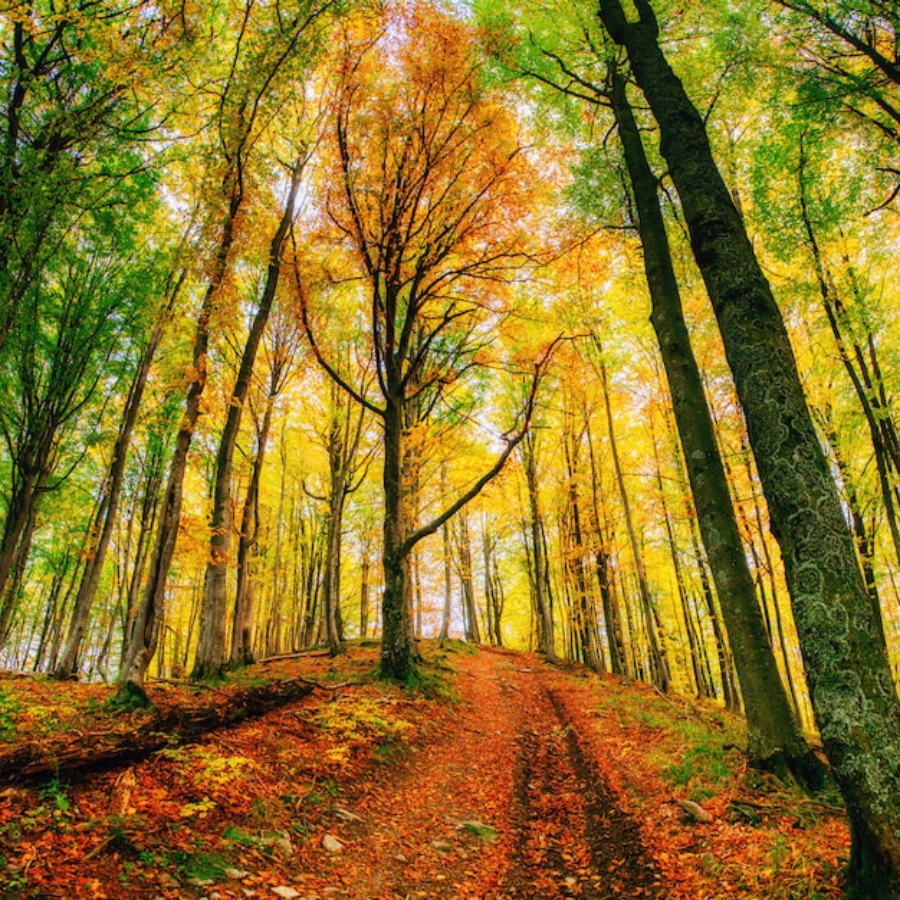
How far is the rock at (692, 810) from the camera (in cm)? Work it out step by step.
Opposite edges: (678, 806), (712, 820)
Actual size ≈ 35.6 cm
Apparent size = √((712 − 678)² + (820 − 806)²) = 37 px
Focal length ≈ 470 px
Distance = focal length × actual size / apparent size = 470 × 35.6 / 37 = 452.2 cm
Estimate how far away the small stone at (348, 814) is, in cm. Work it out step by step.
Opposite edges: (334, 808), (362, 821)
Actual size ≈ 30.0 cm
Apparent size = √((362 − 334)² + (821 − 808)²) = 31 px
Distance = focal length × actual size / apparent size = 470 × 30.0 / 31 = 454.8 cm
